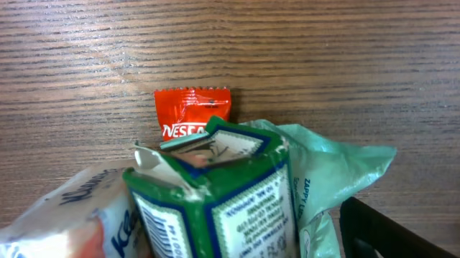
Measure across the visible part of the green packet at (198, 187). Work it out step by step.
Real size ≈ 4.0 cm
Opposite edges: (129, 187), (291, 187)
Apparent size = 291 − 129 = 162 px
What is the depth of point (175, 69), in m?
0.11
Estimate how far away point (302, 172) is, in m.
0.07
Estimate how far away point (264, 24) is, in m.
0.10
